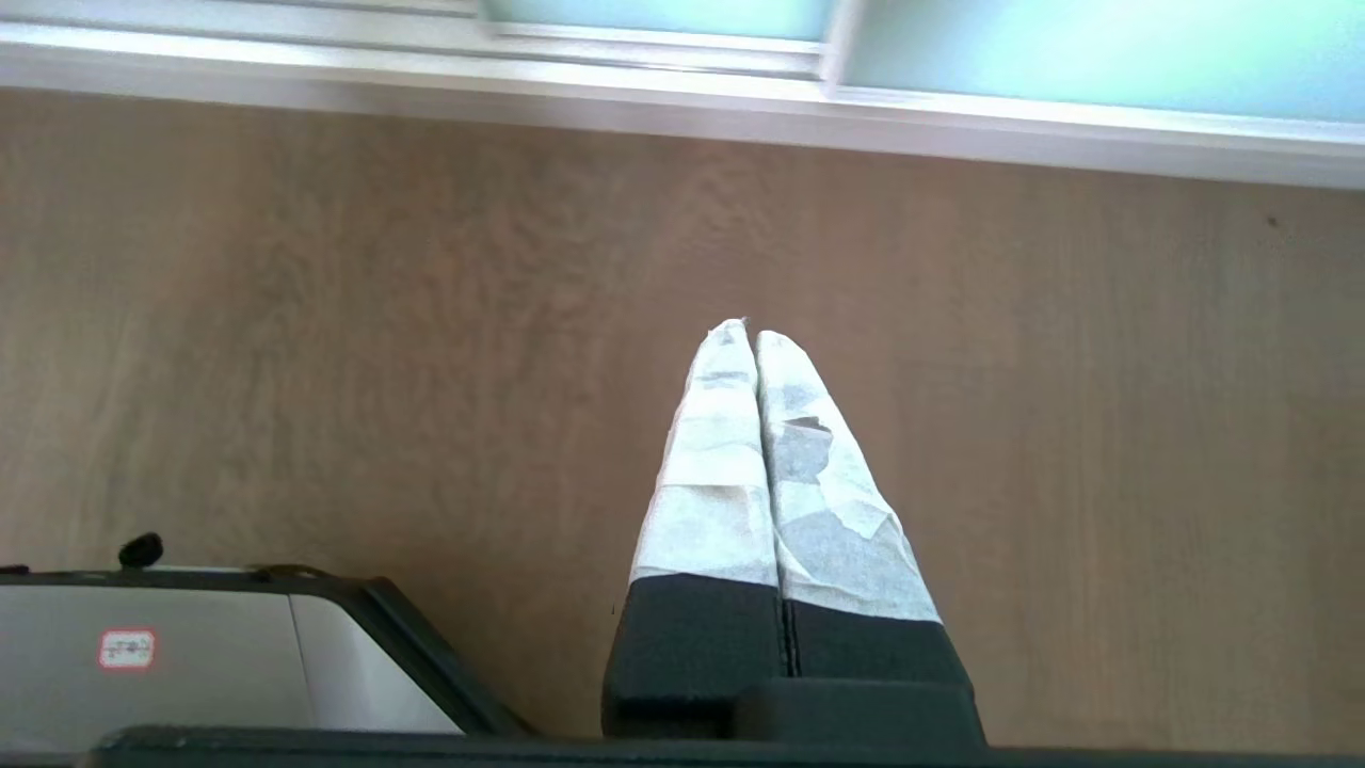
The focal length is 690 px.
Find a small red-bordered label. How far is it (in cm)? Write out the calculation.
Pixel: (125, 643)
Edges: (99, 649), (155, 649)
Size in the image = 155 - 99 = 56 px
True size ≈ 3.1 cm
Depth = focal length * true size / size in the image = 690 * 3.1 / 56 = 38.2 cm
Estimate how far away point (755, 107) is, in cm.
65.7
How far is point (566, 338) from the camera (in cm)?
67.8
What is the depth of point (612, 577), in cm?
64.5
